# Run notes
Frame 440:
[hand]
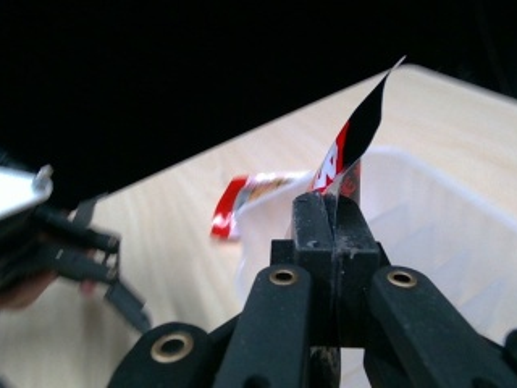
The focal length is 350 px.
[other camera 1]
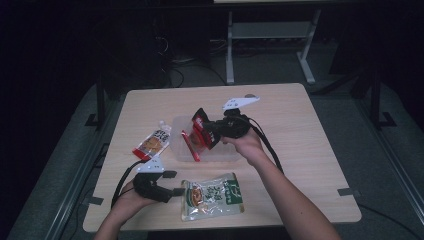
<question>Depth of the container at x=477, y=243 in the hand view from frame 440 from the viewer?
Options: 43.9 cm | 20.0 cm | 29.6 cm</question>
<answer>20.0 cm</answer>
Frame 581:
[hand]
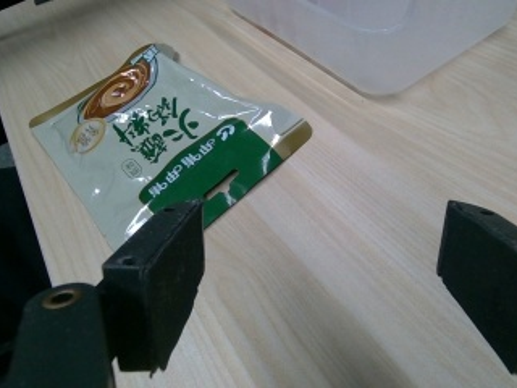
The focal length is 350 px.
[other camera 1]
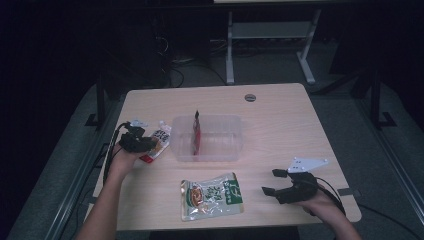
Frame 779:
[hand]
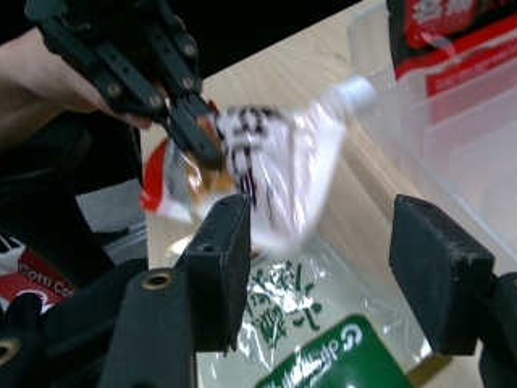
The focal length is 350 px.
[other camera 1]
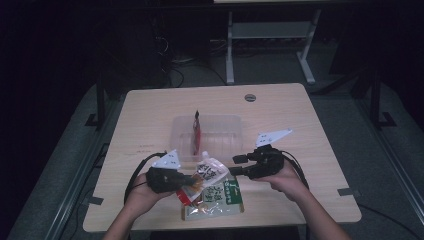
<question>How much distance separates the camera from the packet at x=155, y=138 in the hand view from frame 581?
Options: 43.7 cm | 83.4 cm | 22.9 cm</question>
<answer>22.9 cm</answer>
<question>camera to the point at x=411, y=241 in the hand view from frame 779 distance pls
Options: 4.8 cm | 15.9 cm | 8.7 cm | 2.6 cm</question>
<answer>8.7 cm</answer>
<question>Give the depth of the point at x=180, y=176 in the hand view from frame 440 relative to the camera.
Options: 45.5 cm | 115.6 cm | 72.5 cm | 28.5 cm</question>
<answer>45.5 cm</answer>
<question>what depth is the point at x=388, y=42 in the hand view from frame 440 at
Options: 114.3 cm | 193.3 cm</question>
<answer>114.3 cm</answer>
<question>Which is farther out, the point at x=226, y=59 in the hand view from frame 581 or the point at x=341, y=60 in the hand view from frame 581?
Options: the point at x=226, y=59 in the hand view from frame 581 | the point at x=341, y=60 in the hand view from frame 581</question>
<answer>the point at x=226, y=59 in the hand view from frame 581</answer>
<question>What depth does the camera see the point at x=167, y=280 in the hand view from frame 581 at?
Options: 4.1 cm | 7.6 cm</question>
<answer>7.6 cm</answer>
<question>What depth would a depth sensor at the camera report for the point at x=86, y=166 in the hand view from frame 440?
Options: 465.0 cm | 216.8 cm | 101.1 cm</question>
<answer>101.1 cm</answer>
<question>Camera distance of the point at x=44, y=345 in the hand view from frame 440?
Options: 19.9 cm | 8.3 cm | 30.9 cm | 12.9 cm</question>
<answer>30.9 cm</answer>
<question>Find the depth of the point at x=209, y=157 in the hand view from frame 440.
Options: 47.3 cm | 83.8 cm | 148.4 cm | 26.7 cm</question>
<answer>47.3 cm</answer>
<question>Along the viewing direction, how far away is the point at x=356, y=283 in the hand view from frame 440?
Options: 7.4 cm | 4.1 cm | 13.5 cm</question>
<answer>7.4 cm</answer>
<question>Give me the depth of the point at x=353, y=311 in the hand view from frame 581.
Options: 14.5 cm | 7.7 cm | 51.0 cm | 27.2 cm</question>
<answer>14.5 cm</answer>
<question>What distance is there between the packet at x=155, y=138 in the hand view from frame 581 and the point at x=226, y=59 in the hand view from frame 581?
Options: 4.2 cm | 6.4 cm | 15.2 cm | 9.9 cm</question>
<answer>9.9 cm</answer>
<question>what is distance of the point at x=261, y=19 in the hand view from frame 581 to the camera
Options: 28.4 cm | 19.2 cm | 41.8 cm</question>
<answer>28.4 cm</answer>
